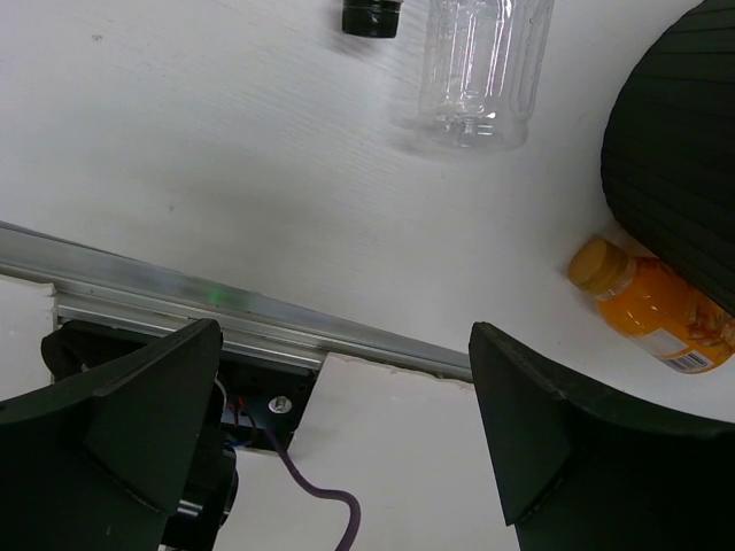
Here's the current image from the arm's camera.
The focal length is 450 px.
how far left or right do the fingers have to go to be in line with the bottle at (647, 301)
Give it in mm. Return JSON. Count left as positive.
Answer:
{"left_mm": -207}
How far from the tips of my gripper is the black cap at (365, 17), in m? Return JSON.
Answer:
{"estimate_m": 0.170}
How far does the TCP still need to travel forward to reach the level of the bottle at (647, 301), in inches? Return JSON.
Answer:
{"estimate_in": 4.2}
